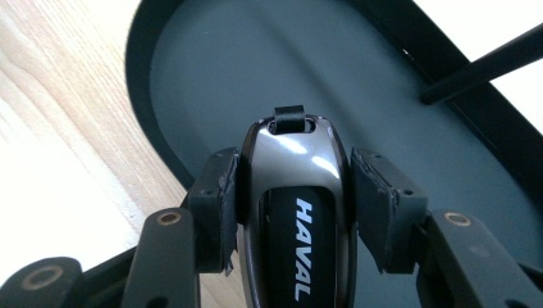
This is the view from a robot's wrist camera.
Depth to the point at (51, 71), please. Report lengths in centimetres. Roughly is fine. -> The camera is 17 centimetres from the point at (51, 71).
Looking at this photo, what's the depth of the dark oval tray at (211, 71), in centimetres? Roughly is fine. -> It's about 17 centimetres away.
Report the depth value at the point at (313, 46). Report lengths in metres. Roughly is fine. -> Approximately 0.17 metres.
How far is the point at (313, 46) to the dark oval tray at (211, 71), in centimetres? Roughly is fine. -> Just about 6 centimetres.
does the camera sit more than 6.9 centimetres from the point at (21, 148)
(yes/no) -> yes
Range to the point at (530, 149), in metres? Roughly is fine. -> 0.15 metres from the camera.
